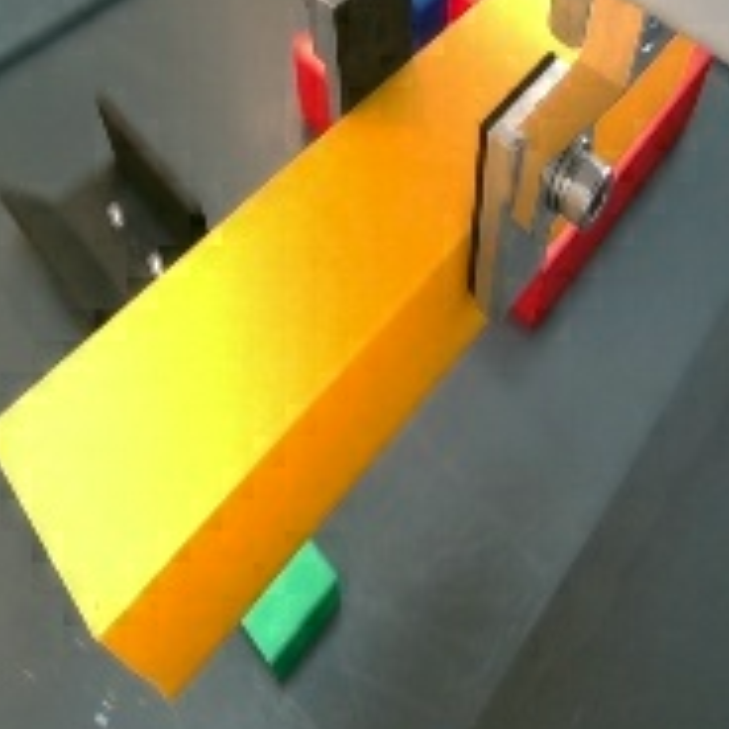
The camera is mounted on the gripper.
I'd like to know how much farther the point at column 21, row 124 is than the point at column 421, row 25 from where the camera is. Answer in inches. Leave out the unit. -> 4
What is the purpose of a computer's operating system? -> An operating system manages a computer's hardware and allows other programs to run on it.
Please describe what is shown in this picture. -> The picture shows a long yellow-orange block held by a gripper above a grey surface, with a small green block and a dark angled bracket nearby.
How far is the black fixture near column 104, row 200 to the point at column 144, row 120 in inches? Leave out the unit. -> 3
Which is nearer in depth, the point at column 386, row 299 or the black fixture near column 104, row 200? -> point at column 386, row 299
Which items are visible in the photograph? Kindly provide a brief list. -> Yellow-orange block, green block, dark bracket, gripper parts, grey surface
